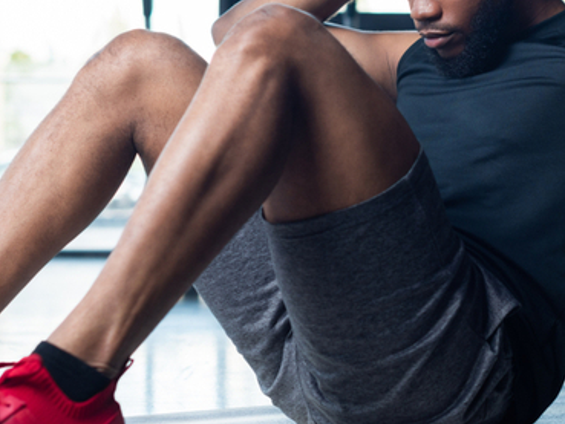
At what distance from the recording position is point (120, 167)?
102 centimetres

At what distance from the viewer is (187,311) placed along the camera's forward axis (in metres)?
2.51

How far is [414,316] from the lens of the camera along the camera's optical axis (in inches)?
34.4

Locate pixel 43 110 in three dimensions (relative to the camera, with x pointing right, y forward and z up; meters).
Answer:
(-1.05, 4.01, 0.45)

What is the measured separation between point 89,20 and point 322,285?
10.8ft

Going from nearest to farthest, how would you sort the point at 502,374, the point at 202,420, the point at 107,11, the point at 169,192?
the point at 169,192 → the point at 502,374 → the point at 202,420 → the point at 107,11

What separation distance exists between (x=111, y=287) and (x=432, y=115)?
481 millimetres

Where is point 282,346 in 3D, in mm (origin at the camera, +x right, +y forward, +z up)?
(0, 1047, -153)

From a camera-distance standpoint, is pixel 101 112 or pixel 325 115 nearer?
pixel 325 115

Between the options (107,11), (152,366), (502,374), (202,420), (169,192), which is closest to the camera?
(169,192)

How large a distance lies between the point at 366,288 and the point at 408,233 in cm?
6

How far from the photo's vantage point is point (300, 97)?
0.83 meters

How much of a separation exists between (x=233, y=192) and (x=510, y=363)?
1.20ft

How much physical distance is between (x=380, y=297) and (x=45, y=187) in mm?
379

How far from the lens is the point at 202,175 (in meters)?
0.78

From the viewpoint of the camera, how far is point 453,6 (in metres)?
1.07

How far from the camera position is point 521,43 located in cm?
108

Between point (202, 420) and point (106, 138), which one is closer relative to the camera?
point (106, 138)

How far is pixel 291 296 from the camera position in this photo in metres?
0.89

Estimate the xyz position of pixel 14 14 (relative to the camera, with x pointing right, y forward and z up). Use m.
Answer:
(-1.15, 3.91, 0.85)

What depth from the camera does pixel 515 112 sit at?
101 centimetres

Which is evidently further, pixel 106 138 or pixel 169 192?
pixel 106 138

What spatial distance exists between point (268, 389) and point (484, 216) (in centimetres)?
33
